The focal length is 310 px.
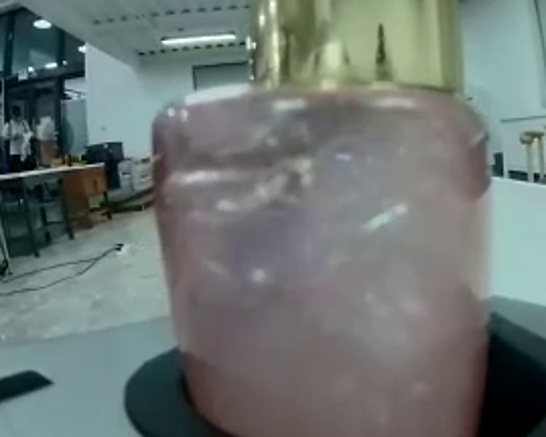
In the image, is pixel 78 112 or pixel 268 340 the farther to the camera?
pixel 78 112

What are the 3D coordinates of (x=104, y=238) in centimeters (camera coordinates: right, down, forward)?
(-182.5, 26.8, 338.4)

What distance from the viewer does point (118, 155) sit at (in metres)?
6.08

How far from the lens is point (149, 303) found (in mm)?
1833

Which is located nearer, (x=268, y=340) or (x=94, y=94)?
(x=268, y=340)

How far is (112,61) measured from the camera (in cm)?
597.8

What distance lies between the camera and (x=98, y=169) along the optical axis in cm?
407.3

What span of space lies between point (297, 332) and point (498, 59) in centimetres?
454.0

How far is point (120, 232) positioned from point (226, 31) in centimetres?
338.7

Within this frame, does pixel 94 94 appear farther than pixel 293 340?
Yes

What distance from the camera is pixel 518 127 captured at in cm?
242.6

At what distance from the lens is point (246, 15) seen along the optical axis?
426.1 centimetres

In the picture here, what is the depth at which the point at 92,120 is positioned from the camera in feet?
20.62

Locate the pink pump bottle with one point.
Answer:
(327, 277)

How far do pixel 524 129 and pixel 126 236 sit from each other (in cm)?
437.1

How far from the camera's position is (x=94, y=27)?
4220mm

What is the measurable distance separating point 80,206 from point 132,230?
1154mm

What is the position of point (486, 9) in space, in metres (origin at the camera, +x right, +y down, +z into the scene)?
(2.789, -2.789, 2.821)
